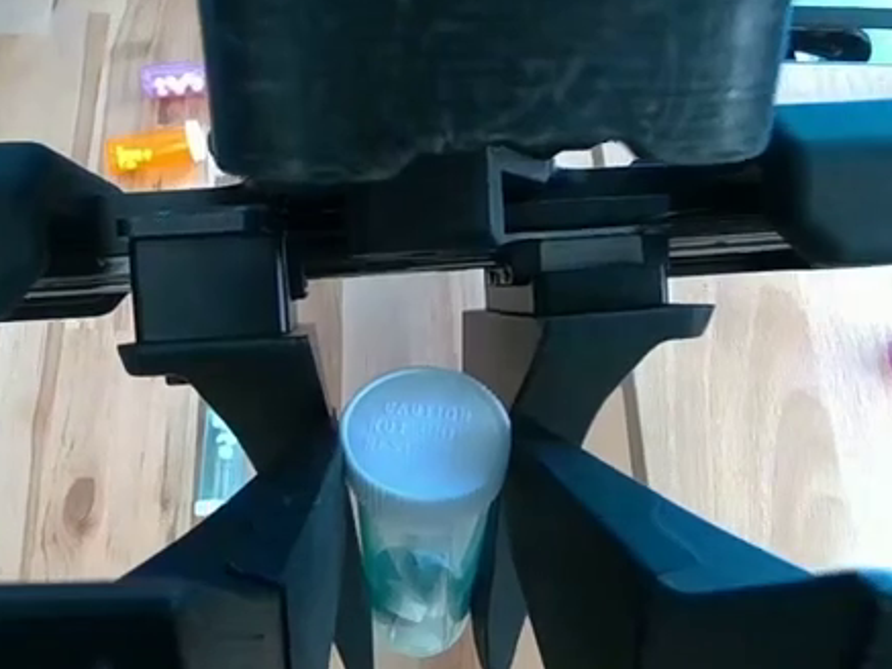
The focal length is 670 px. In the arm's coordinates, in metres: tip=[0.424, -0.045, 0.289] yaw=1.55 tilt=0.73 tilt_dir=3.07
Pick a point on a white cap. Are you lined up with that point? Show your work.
White cap: at (423, 423)
Going straight down, the gripper lands at: (430, 443)
Error right in the image: about -0.003 m
Error up in the image: about 0.000 m
Image right, in the arm's axes = (cos(yaw), sin(yaw)) = (cos(1.55), sin(1.55)) = (0.021, 1.000)
Image up, in the arm's axes = (-sin(yaw), cos(yaw)) = (-1.000, 0.021)
Move = error right * image right + error up * image up = -0.003 * (0.021, 1.000) + 0.000 * (-1.000, 0.021) = (0.000, -0.003) m
New position = tip + move = (0.424, -0.045) + (0.000, -0.003) = (0.424, -0.048) m
Distance to move = sqrt(0.000^2 + (-0.003)^2) = 0.003 m
Lined up (within 0.02 m)? 0.003 < 0.02, so yes
